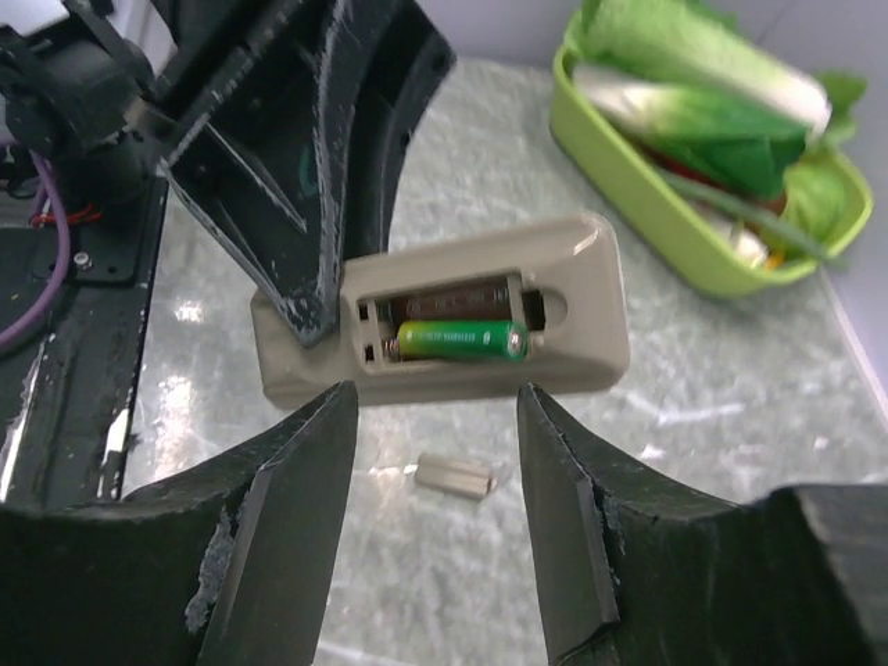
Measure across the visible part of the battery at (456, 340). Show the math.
Real size ≈ 1.1 cm
Endpoints: (456, 321), (456, 358)
Size in the image = 358 − 321 = 37 px
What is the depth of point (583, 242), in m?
0.140
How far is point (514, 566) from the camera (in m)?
0.408
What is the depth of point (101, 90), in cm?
35.6
